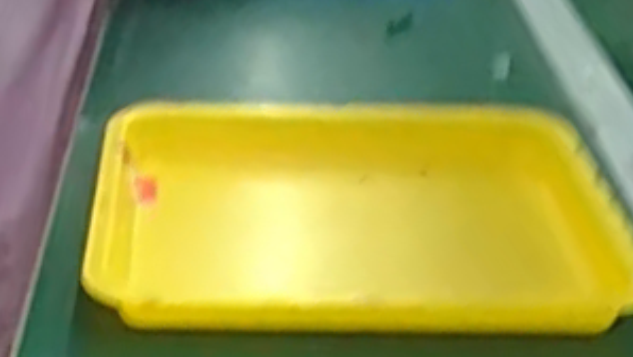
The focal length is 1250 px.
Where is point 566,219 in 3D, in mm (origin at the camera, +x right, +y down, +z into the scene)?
(156, 26, 797)

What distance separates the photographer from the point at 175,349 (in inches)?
27.65

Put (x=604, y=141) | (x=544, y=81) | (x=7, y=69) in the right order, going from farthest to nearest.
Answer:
(x=7, y=69), (x=544, y=81), (x=604, y=141)

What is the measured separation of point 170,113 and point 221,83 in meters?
0.234

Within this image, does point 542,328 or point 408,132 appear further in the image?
point 408,132

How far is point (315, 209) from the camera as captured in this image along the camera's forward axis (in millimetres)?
855

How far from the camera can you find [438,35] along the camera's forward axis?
1.180m

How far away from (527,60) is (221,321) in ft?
1.564

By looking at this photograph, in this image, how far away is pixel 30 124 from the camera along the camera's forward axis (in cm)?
132.6

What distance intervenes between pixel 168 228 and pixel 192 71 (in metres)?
0.270

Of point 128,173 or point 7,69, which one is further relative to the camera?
point 7,69

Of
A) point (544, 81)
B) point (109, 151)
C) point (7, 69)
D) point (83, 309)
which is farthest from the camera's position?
point (7, 69)

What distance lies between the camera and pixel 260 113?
88.3 cm

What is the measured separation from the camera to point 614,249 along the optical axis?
2.549 feet

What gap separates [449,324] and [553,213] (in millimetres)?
128

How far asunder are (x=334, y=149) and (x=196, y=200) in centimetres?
10.3

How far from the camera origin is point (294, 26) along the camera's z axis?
1.166m

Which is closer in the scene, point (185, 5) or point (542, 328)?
point (542, 328)

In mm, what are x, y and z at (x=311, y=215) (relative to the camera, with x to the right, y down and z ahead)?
(-4, 25, 853)

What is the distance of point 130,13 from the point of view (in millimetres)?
1126

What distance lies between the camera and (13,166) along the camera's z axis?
1.364m

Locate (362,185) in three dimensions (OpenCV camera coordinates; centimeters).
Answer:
(3.1, 0.5, 86.1)

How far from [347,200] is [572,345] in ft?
0.654
